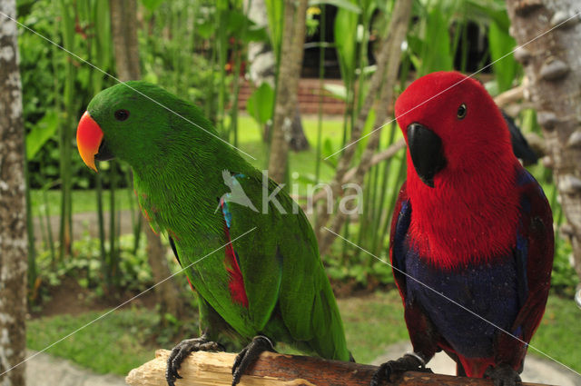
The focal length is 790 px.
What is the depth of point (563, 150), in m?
0.903
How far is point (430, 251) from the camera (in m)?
0.603
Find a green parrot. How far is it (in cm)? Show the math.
Position in the image: (219, 228)
Endpoints: (113, 86), (333, 359)
Apparent span = sqrt((333 - 113)^2 + (359 - 86)^2) = 351 px
True span ≈ 28.0 cm
Depth = focal length * true span / apparent span = 790 * 28.0 / 351 = 63.0 cm
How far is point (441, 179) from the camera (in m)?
0.560
